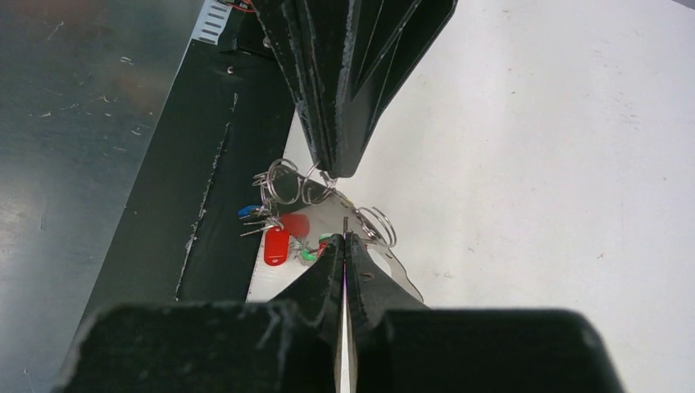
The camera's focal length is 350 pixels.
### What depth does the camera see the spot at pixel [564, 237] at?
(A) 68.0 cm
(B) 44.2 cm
B

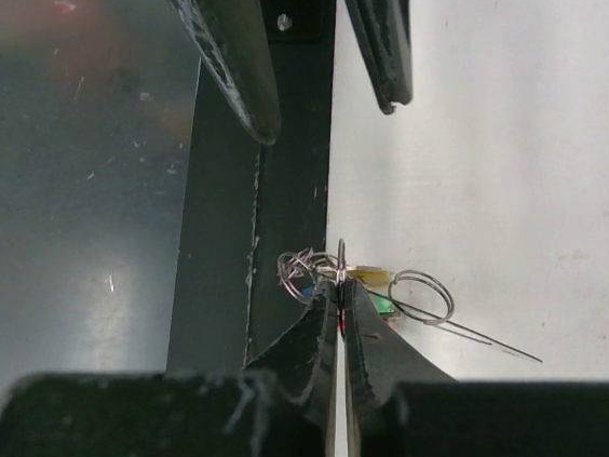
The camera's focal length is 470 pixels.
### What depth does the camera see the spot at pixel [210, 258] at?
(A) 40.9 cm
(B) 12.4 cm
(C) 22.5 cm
A

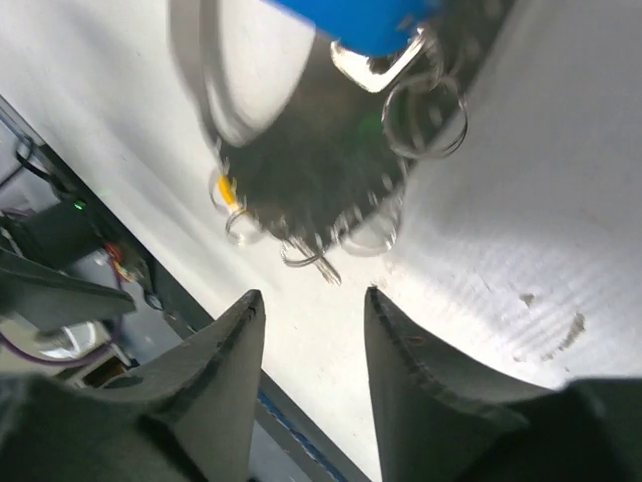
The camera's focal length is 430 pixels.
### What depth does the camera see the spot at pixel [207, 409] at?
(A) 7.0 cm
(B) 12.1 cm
A

